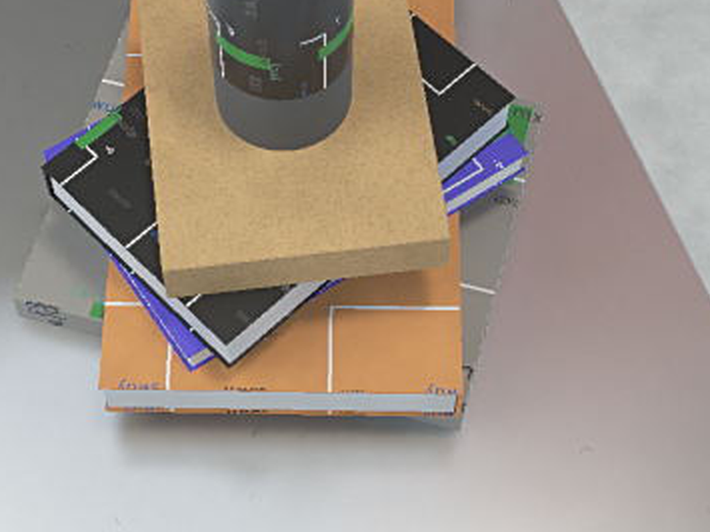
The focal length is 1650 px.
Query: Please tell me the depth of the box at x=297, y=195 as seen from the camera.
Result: Somewhere near 0.701 m.
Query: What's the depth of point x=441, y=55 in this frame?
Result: Depth: 0.768 m.
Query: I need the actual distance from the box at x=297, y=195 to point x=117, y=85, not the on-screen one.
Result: It comes to 0.180 m.
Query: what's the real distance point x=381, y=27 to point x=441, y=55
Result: Best guess: 0.040 m.
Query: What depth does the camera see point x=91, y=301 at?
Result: It's about 0.783 m away.
